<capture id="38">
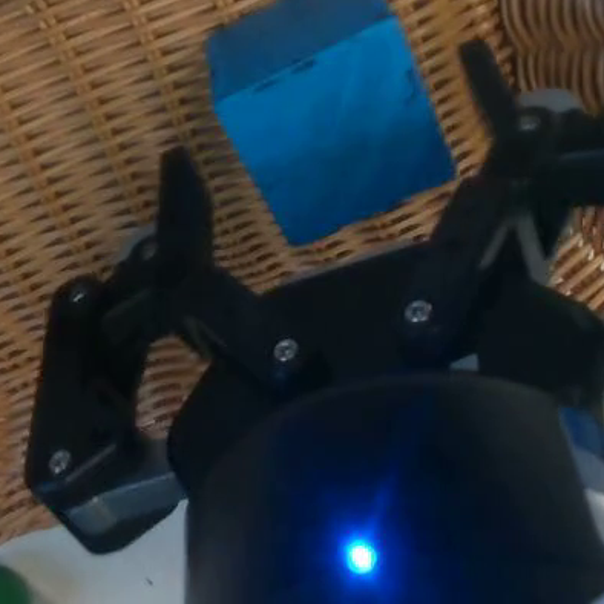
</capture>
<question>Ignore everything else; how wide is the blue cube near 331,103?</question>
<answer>2.0 inches</answer>
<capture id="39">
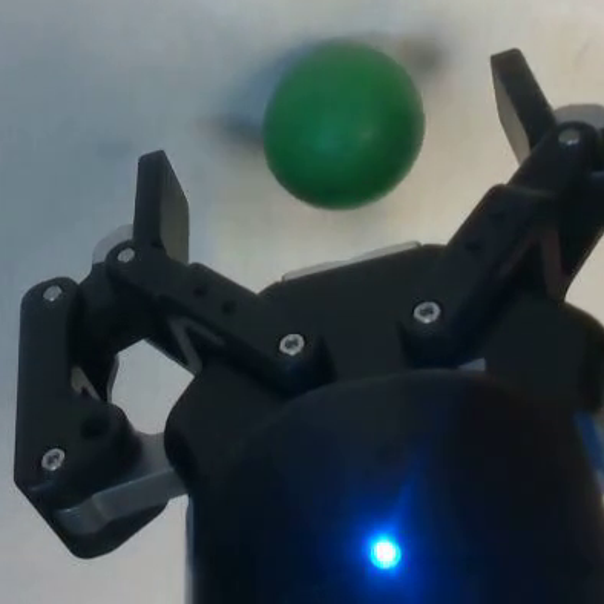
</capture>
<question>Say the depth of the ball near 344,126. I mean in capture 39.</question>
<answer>9.2 inches</answer>
